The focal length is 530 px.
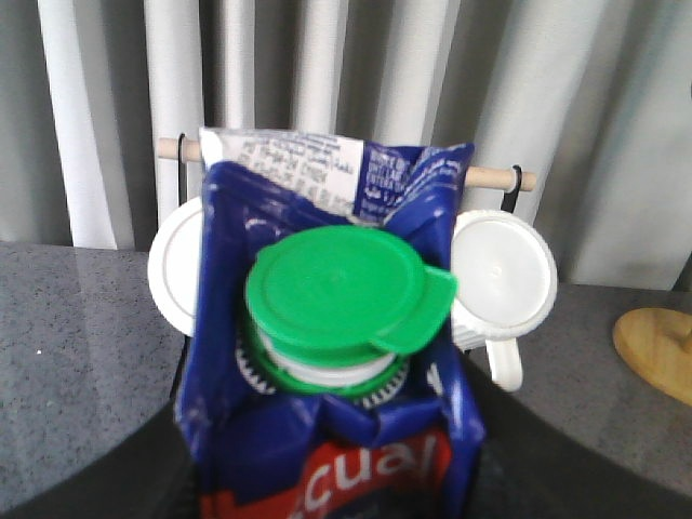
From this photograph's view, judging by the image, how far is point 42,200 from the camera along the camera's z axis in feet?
1.70

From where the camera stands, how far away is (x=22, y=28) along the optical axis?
0.45m

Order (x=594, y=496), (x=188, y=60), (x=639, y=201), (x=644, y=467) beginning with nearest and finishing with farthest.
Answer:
(x=594, y=496)
(x=644, y=467)
(x=188, y=60)
(x=639, y=201)

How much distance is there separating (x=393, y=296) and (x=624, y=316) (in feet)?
1.67

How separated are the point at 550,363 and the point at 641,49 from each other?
293mm

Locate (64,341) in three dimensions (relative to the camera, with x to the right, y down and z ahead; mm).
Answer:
(-222, 83, 420)

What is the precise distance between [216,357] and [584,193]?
54.7 cm

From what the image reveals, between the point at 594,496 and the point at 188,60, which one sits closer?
the point at 594,496

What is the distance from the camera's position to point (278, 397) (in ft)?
0.27

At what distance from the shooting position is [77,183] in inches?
19.08

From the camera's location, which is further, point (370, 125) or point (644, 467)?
point (370, 125)

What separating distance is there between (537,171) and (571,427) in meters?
0.23

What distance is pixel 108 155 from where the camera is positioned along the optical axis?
47.5 centimetres

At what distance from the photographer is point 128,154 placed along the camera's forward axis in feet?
1.61

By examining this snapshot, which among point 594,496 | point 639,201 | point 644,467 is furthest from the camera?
point 639,201

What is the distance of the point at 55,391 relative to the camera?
376 mm

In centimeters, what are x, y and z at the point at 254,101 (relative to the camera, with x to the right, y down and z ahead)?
(-8.0, -11.8, 46.4)

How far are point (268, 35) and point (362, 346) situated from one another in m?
0.41

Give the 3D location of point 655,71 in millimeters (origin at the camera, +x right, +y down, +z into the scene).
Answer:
(278, -147, 480)

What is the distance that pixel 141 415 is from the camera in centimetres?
36.6

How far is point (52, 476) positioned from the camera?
32.1 centimetres

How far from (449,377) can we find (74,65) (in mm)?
449

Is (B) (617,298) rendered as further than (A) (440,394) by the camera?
Yes
